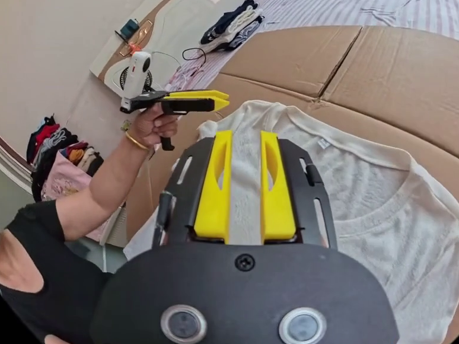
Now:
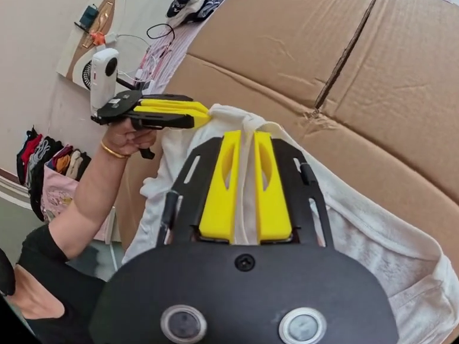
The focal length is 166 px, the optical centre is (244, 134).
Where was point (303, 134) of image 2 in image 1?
[311, 111]
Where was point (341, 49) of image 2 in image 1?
[334, 65]
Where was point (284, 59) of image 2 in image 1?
[298, 73]
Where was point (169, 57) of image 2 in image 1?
[201, 76]
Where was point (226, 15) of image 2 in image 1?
[252, 46]
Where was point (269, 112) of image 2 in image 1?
[287, 101]
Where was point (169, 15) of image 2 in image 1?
[202, 42]
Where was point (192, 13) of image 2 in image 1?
[224, 43]
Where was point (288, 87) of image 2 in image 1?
[301, 88]
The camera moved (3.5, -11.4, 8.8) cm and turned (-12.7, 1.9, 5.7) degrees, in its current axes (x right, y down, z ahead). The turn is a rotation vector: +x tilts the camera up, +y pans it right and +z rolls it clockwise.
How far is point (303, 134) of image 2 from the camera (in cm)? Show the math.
In image 1: (311, 111)
Lens distortion: small
Without the rotation = (311, 111) rotated by (12.7, -1.9, -5.7) degrees = (304, 65)
Parallax in y = 65 − 134 = -69 px
Pixels from centre = 65 − 134 = -69 px
Depth = (focal length × move down − pixels from centre × move ahead) ÷ parallax = (166 × (-11.4) − (-69) × 8.8) ÷ (-69) = (-1892.4 − (-607.2)) ÷ (-69) = -1285.2 ÷ (-69) = 18.6 cm
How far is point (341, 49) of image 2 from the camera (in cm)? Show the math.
In image 1: (334, 65)
Lens distortion: too large to triangulate
Estimated depth ≈ 17.2 cm
